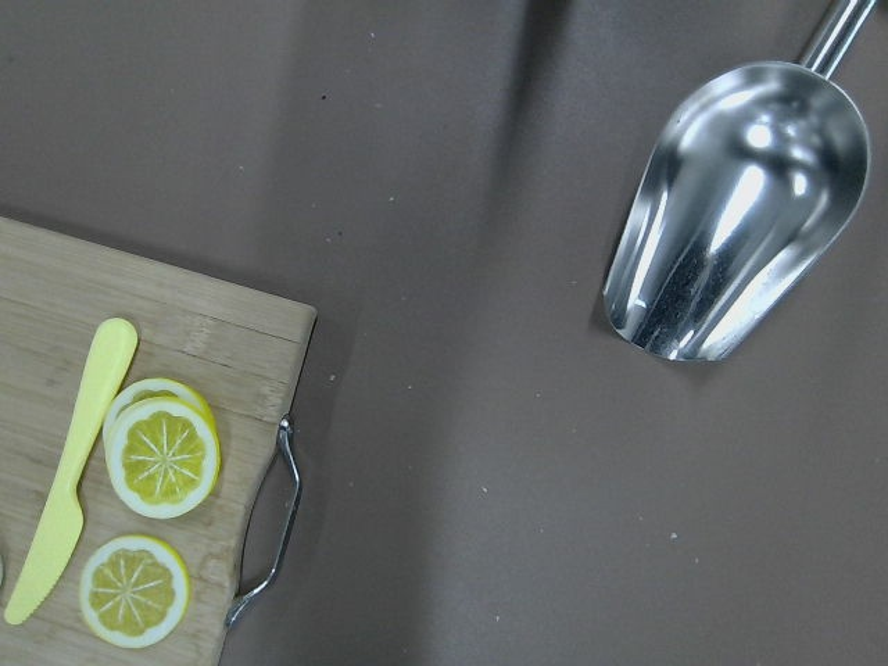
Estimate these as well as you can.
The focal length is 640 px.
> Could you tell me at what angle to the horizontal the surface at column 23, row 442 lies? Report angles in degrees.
About 1 deg.
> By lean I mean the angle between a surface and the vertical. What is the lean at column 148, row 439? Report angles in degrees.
About 89 deg.
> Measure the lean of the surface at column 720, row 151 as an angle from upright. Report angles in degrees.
About 77 deg.
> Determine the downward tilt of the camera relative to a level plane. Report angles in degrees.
About 87 deg.
